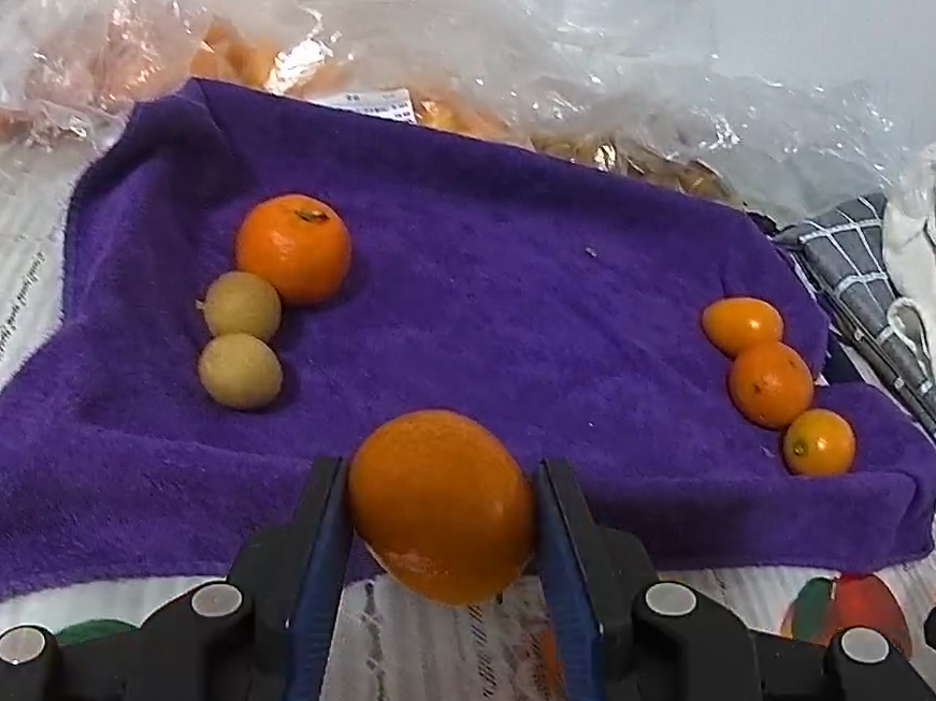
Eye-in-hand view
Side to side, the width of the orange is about 2.8 cm.
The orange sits 10.1 cm from the camera.
